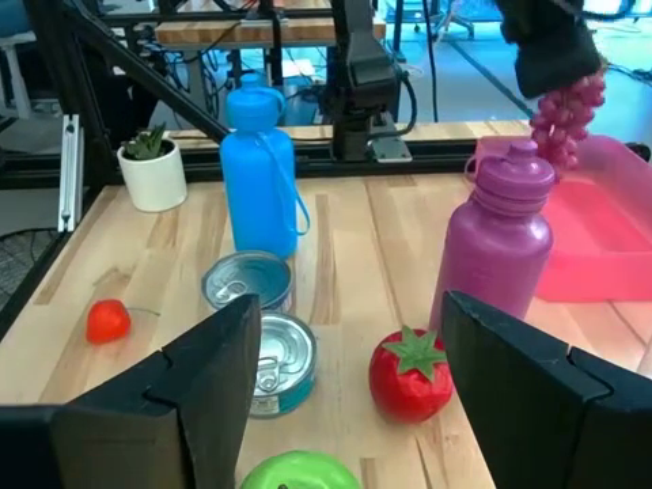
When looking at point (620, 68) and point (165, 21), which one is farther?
point (620, 68)

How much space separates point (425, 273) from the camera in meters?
0.477

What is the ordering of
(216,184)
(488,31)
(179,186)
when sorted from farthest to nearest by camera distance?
(488,31) → (216,184) → (179,186)

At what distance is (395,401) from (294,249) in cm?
22.5

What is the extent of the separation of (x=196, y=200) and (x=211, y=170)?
0.195ft

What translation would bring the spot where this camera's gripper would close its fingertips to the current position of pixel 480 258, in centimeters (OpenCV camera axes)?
(9.7, -0.8, 19.4)

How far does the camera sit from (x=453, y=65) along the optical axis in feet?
13.309

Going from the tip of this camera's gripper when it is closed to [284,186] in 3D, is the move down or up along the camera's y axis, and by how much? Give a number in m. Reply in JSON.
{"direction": "up", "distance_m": 0.074}

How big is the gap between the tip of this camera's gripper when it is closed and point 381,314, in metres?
0.328

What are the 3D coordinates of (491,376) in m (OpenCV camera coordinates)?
(0.032, 0.025, 0.085)

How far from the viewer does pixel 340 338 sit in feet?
1.330

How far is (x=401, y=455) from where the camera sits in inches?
12.58

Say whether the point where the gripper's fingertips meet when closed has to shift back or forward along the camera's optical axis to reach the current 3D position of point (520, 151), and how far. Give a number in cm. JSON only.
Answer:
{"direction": "forward", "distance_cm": 16.7}

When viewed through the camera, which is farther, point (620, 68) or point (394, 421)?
point (620, 68)

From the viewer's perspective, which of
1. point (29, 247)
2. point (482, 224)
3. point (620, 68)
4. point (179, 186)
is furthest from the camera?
point (620, 68)

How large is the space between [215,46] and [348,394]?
4.703 feet

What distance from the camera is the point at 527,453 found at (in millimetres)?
75

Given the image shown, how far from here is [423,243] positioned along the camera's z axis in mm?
519

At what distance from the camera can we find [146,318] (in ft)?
1.394

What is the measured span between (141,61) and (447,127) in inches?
20.18

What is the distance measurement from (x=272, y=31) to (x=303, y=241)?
119.5 cm

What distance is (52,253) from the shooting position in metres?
0.507

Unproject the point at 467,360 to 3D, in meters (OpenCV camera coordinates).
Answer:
(0.030, 0.025, 0.095)

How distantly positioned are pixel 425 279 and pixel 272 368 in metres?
0.203

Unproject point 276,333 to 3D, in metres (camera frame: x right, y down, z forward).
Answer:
(-0.042, 0.075, 0.372)

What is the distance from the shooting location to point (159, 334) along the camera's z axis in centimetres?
40.9

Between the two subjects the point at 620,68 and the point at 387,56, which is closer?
the point at 387,56
